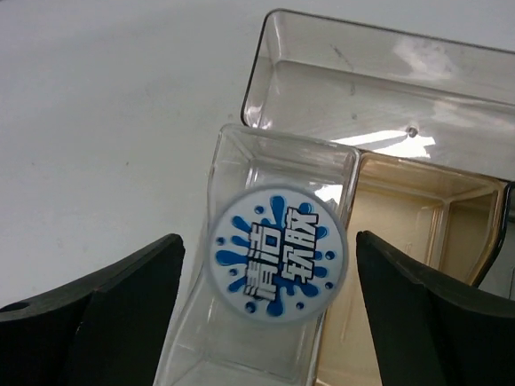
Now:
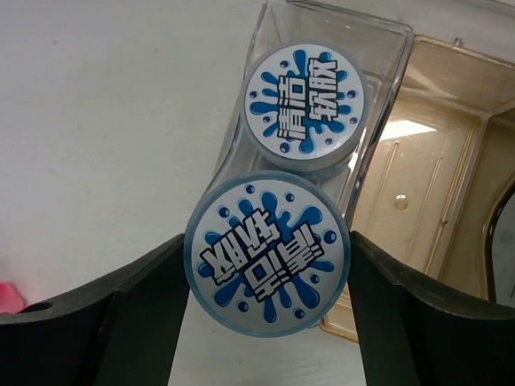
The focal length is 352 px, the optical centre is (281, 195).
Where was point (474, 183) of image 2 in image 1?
[445, 264]
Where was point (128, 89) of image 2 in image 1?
[104, 205]
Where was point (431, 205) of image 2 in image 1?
hidden
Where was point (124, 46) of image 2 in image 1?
[98, 164]
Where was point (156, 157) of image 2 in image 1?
hidden
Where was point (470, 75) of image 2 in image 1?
[422, 176]
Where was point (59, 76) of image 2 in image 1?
[37, 199]
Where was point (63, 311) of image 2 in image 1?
on the gripper
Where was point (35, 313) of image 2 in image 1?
on the gripper
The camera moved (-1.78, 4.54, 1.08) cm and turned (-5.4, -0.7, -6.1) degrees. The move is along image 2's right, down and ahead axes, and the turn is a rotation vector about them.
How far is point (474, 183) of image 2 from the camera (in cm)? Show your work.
Same point in image 1: (445, 264)
Lens distortion: small
Corrected for the turn = (445, 264) rotated by (5.4, 0.7, 6.1) degrees = (441, 247)
Parallax in y = 247 - 183 = 64 px
Pixels from centre = 247 - 195 = 52 px
Depth = (focal length * move down - pixels from centre * move ahead) / parallax = (352 * 4.54 - 52 * 1.08) / 64 = (1598.08 - 56.16) / 64 = 1541.92 / 64 = 24.1 cm
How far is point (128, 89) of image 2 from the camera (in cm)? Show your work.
Same point in image 1: (104, 205)
Lens distortion: small
Corrected for the turn = (104, 205) rotated by (5.4, 0.7, 6.1) degrees = (110, 153)
Parallax in y = 153 - 89 = 64 px
Pixels from centre = 153 - 195 = -42 px
Depth = (focal length * move down - pixels from centre * move ahead) / parallax = (352 * 4.54 - (-42) * 1.08) / 64 = (1598.08 - (-45.36)) / 64 = 1643.44 / 64 = 25.7 cm
